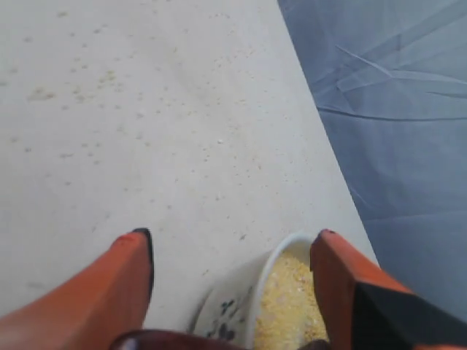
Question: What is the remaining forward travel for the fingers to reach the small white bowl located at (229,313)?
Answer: That'd be 2.0 cm.

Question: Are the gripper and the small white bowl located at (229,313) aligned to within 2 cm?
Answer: no

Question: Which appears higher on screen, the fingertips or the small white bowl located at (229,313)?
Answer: In the photo, the fingertips appear higher than the small white bowl located at (229,313).

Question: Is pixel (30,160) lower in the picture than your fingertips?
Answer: No.

